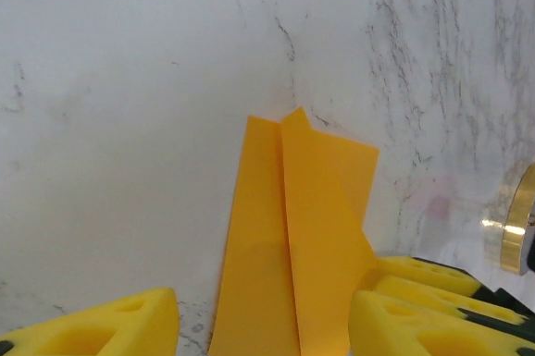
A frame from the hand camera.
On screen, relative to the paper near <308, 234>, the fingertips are lower.
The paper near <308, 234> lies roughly 3.3 inches from the fingertips.
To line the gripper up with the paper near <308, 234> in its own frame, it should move 0.8 inches to the right and 1.2 inches down.
